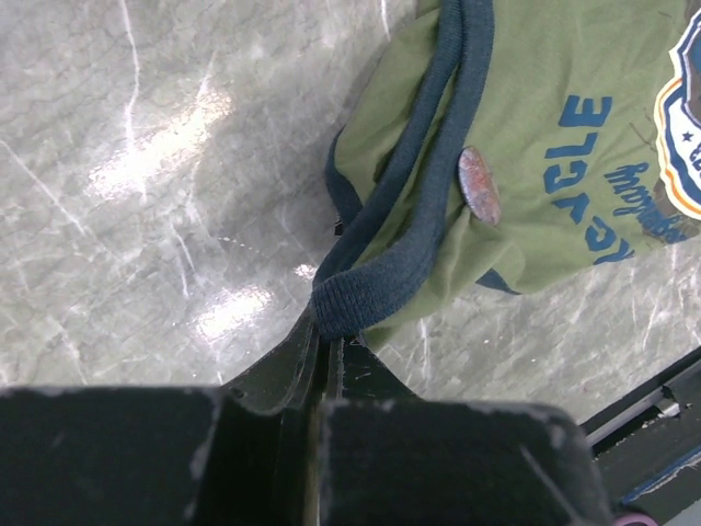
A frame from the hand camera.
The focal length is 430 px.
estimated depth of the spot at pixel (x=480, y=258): 234 mm.
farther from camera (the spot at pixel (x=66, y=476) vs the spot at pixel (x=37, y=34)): The spot at pixel (x=37, y=34).
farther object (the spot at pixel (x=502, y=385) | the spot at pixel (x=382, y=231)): The spot at pixel (x=502, y=385).
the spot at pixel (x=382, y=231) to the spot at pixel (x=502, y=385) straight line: 169 mm.
